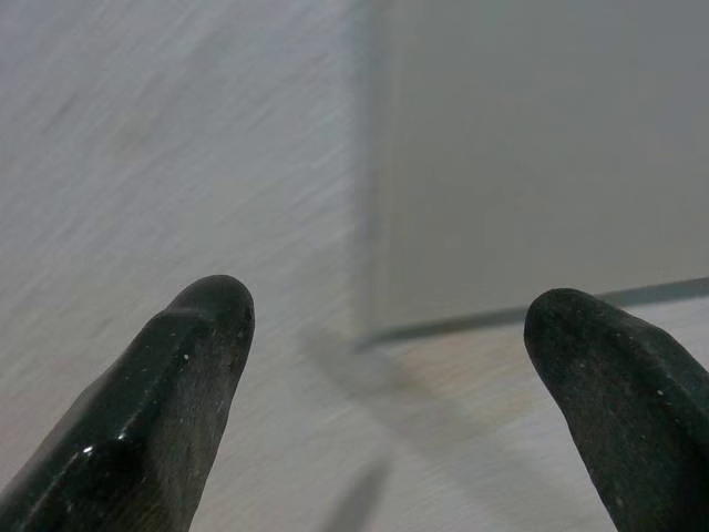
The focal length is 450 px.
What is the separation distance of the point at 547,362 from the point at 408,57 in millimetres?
70

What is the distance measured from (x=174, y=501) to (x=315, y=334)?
2.49 inches

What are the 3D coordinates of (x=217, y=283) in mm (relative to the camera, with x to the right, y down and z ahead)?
(-30, 4, 96)

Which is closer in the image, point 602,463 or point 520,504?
point 602,463

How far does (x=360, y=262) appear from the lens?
0.384 ft

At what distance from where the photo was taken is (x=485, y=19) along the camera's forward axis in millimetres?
93

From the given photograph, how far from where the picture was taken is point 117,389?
60mm

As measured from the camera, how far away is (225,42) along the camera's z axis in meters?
0.092

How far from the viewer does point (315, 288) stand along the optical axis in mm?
119

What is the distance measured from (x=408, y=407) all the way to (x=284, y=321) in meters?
0.054

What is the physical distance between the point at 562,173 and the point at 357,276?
5.6cm

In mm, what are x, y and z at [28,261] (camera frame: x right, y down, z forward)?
(-78, 0, 105)

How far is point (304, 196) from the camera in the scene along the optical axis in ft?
0.358

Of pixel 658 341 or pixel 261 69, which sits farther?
pixel 261 69

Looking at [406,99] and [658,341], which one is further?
[406,99]

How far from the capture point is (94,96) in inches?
3.61

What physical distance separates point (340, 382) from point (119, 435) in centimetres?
8.5

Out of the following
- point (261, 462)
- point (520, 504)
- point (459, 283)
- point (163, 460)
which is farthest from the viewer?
point (520, 504)

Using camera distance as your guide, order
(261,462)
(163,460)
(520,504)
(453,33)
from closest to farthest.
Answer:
1. (163,460)
2. (453,33)
3. (261,462)
4. (520,504)

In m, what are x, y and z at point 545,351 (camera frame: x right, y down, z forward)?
(0.039, 0.019, 0.094)

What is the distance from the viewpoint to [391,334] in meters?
0.128

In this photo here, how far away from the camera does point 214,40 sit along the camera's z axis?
0.301 feet

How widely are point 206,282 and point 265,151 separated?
0.106 ft
